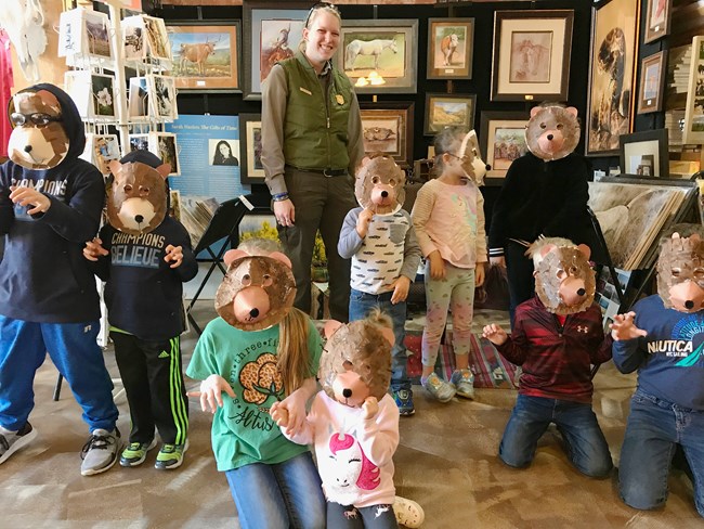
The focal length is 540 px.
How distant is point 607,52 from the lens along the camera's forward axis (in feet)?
11.6

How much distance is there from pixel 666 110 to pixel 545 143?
1.34 m

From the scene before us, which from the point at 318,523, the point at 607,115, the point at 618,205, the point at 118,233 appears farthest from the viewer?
the point at 607,115

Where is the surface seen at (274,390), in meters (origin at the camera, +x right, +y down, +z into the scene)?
(-0.20, 0.33, 1.42)

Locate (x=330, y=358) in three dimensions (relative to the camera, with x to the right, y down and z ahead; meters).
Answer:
(-0.05, 0.21, 1.22)

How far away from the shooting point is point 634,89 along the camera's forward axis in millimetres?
3170

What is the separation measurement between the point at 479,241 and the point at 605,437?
0.89m

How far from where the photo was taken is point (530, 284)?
2.27m

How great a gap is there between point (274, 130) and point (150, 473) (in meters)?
1.35

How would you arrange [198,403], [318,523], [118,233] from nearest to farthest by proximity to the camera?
[318,523] → [118,233] → [198,403]

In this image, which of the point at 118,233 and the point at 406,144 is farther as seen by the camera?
the point at 406,144

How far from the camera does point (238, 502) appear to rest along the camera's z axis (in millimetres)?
1363

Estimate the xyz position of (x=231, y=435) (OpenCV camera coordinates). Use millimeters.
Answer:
(-318, 449, 1424)

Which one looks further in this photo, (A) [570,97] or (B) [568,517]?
(A) [570,97]

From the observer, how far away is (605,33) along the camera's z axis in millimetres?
3557

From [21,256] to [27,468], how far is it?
71 centimetres

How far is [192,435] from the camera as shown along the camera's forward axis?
6.63 ft

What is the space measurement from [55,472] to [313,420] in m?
1.03

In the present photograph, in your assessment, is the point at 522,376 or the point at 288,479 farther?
the point at 522,376

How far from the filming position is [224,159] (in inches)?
160

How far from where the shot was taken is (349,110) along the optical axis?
2.37 m

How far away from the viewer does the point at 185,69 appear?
395cm

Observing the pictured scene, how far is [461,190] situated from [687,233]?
33.6 inches
